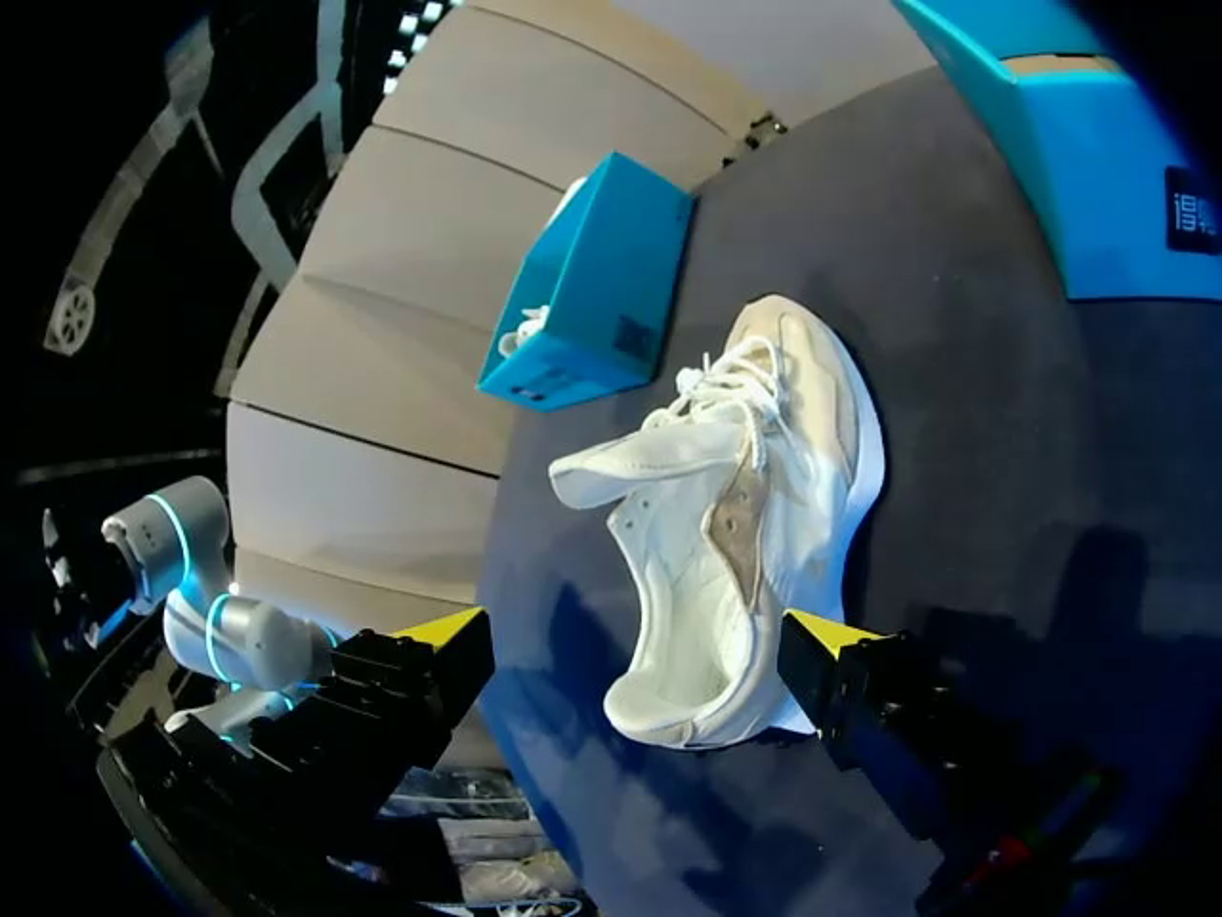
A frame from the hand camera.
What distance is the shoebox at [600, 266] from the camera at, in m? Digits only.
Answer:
0.404
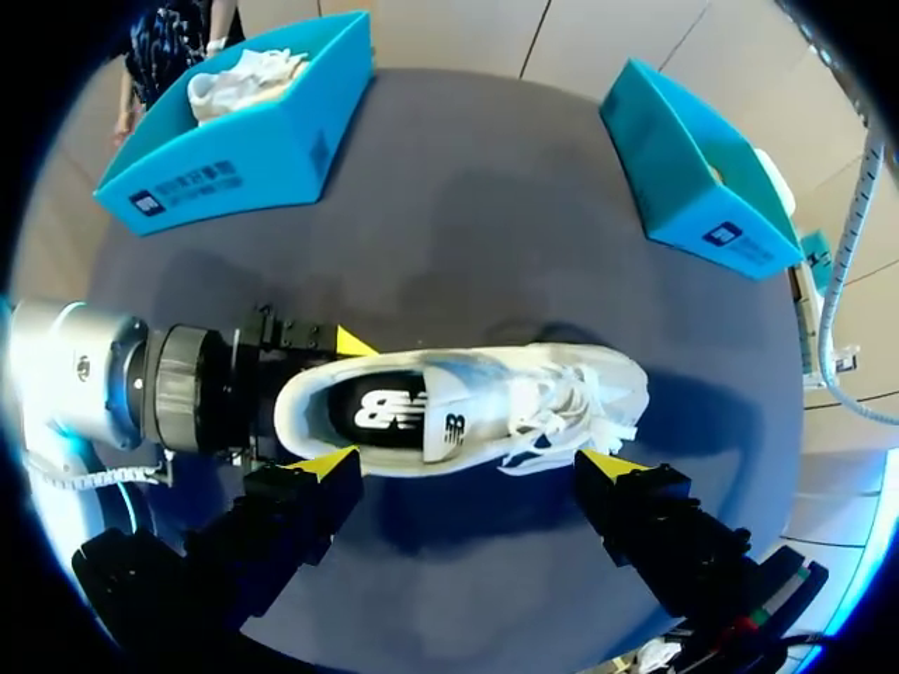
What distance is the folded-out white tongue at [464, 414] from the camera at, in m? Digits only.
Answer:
0.152
